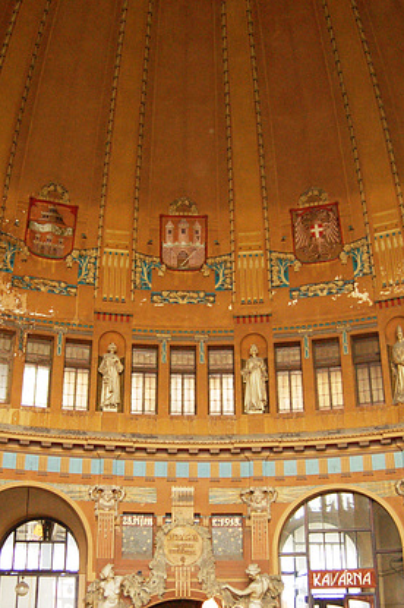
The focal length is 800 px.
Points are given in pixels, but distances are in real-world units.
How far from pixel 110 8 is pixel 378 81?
8102 millimetres

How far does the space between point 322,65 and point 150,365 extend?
33.6ft

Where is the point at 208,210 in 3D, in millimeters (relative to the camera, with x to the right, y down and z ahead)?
(200, -2899, 25107)

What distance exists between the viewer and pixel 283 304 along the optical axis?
2413cm

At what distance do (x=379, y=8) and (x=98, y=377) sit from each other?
43.3 ft

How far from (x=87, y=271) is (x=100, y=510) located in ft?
23.4

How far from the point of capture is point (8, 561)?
887 inches

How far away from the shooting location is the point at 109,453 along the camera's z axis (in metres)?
22.4

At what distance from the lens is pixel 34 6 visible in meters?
23.3

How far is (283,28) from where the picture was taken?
79.3 feet

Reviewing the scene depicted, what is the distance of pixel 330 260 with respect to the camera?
24.2 meters

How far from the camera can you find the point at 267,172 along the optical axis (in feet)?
81.5

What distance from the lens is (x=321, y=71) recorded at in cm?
2417

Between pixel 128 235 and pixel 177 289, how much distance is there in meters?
2.26

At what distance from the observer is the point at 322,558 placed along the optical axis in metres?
21.6

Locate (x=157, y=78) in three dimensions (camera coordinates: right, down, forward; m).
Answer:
(-1.36, -6.81, 24.66)

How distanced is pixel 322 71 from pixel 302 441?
10881mm

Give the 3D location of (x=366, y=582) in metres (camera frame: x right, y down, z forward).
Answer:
(4.38, 7.39, 20.93)
